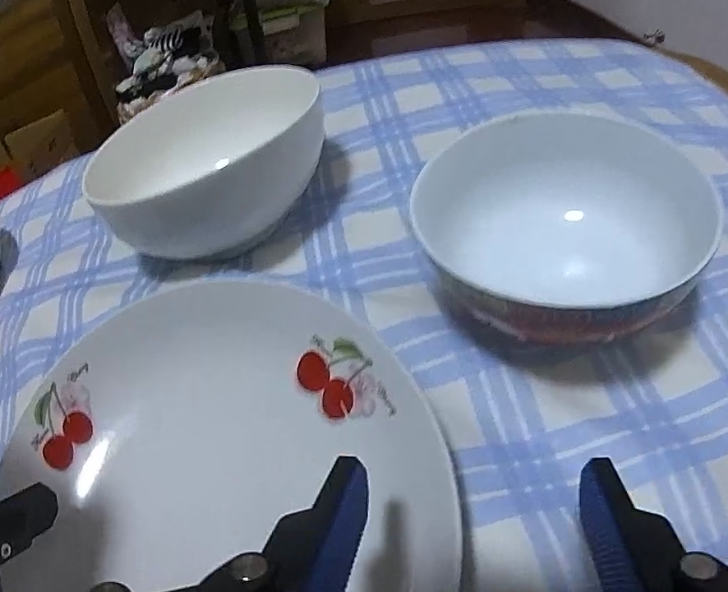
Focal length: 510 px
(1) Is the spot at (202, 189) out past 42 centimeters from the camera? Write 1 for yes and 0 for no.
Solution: 0
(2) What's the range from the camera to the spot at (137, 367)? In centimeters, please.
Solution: 20.7
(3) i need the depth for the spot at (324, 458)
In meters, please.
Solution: 0.170
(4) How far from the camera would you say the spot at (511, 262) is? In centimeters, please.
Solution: 20.9
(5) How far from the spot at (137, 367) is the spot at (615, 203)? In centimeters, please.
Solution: 21.8
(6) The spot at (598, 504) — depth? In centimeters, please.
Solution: 9.0
